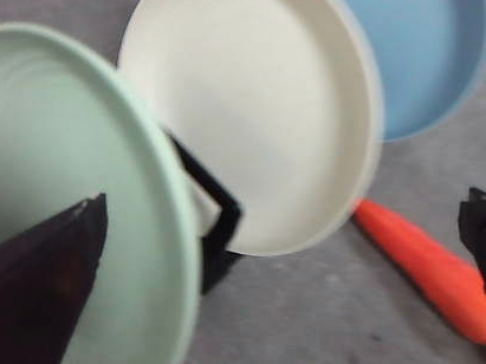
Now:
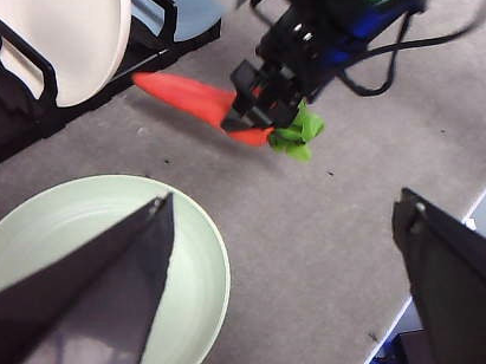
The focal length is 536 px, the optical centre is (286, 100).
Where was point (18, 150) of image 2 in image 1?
hidden
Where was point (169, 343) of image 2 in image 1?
out of view
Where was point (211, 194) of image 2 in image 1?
out of view
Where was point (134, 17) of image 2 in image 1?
hidden
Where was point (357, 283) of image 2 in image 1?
out of view
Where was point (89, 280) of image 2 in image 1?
on the gripper
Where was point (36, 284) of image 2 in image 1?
on the gripper
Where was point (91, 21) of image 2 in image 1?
[294, 135]
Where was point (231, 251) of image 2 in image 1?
out of view
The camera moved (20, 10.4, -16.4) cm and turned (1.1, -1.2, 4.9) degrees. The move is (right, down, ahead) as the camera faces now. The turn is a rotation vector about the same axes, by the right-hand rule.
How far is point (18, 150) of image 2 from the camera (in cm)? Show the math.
Same point in image 1: hidden, so can't triangulate
Estimated depth ≈ 51.0 cm
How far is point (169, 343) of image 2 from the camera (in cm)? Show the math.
Same point in image 1: out of view, so can't triangulate
Estimated depth ≈ 41.3 cm
